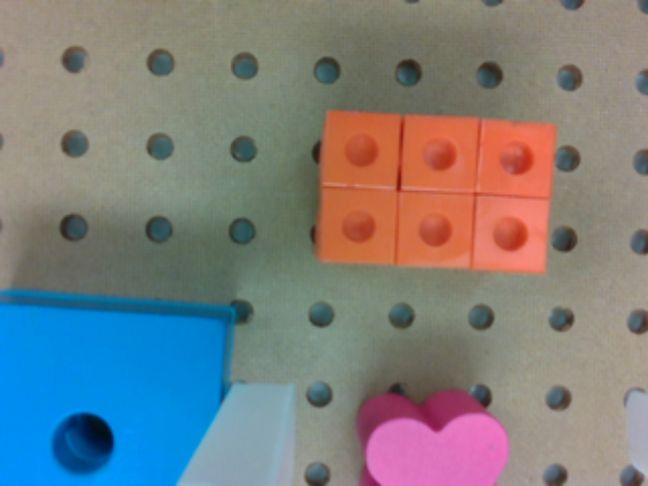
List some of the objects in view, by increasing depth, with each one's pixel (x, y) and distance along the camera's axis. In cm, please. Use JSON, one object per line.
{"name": "orange cube", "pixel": [357, 148], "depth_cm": 15.5}
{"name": "orange cube", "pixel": [353, 225], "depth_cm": 15.5}
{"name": "orange cube", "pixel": [440, 154], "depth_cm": 15.6}
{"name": "orange cube", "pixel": [434, 229], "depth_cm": 15.6}
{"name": "orange cube", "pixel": [517, 158], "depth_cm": 15.7}
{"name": "orange cube", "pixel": [509, 233], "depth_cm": 15.7}
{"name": "blue box", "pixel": [96, 391], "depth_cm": 15.9}
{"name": "pink heart block", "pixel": [446, 440], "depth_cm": 16.7}

